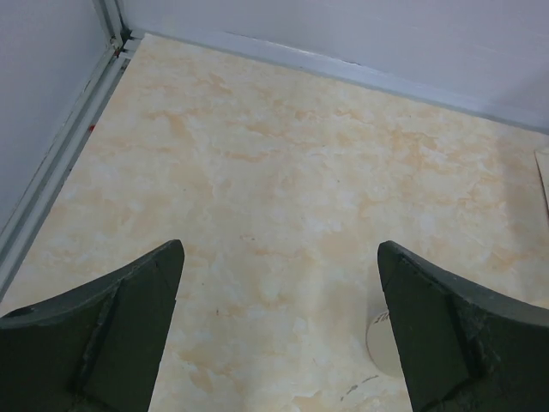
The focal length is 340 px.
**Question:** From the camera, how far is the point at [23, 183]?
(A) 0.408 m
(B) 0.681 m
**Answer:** A

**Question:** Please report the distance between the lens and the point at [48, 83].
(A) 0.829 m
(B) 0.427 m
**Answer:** B

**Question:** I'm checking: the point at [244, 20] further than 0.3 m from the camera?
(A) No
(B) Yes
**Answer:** B

